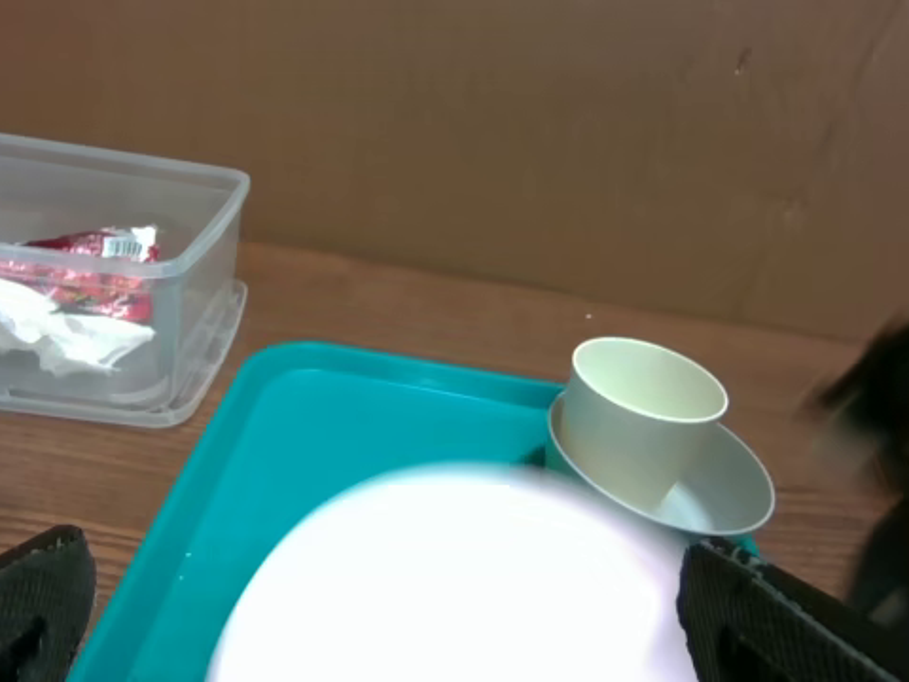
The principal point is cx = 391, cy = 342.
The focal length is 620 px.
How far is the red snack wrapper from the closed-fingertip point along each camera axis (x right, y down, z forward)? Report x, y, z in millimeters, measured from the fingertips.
(-158, -60, 226)
